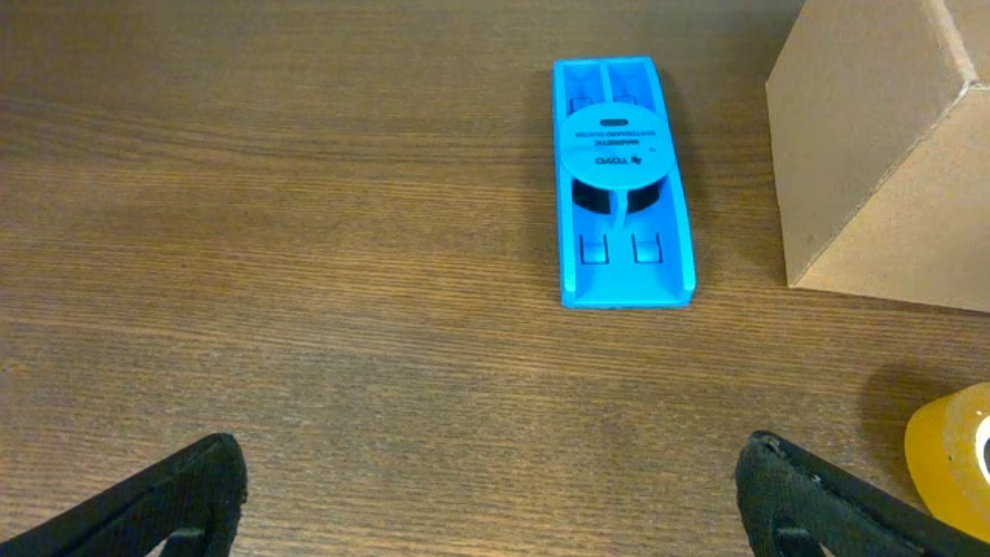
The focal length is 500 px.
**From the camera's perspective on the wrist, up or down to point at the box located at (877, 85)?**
up

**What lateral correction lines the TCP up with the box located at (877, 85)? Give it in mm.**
right 130 mm

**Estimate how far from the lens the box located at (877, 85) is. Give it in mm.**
168 mm

